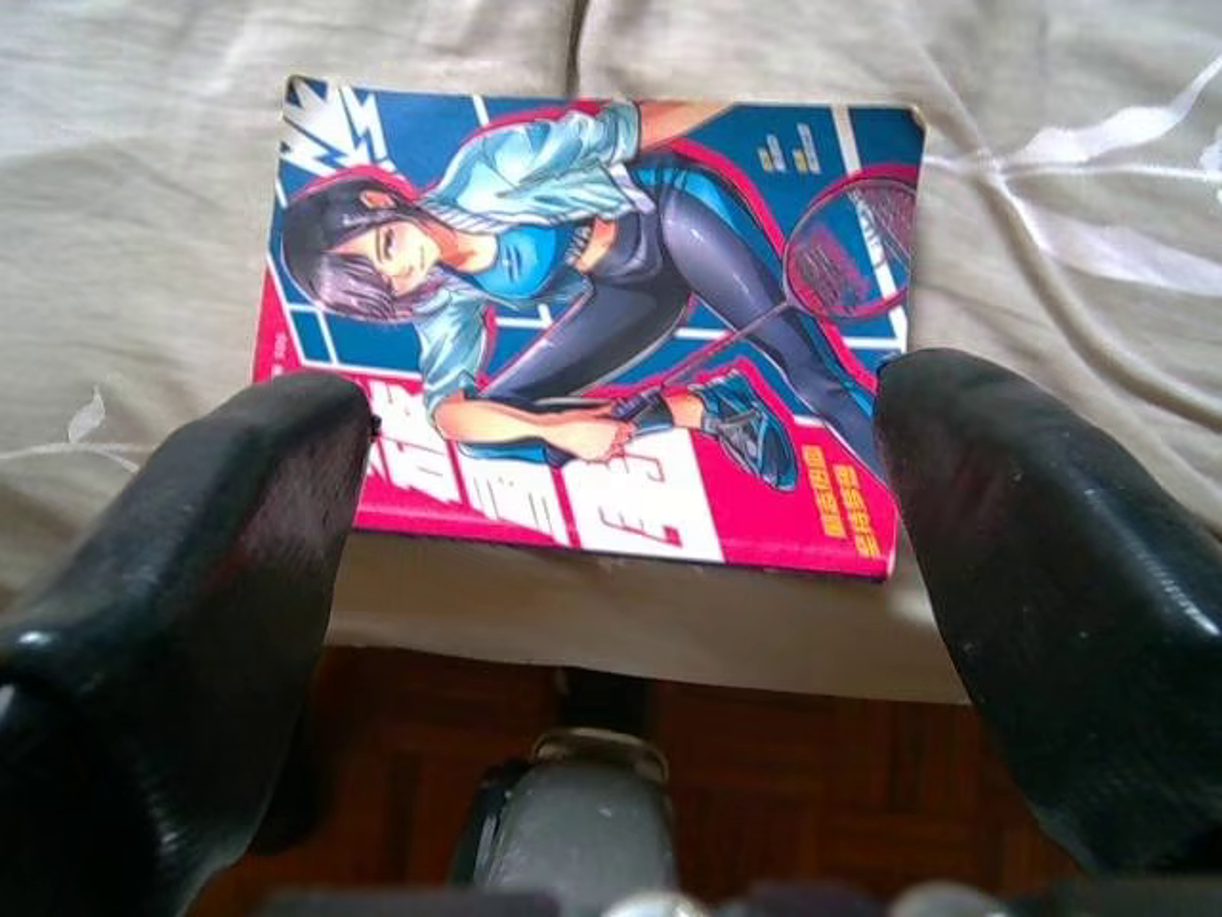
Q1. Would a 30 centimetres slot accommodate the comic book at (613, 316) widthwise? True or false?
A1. true

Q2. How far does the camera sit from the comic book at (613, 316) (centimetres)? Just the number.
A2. 24.8

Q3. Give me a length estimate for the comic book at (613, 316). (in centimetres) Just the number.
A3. 21.1

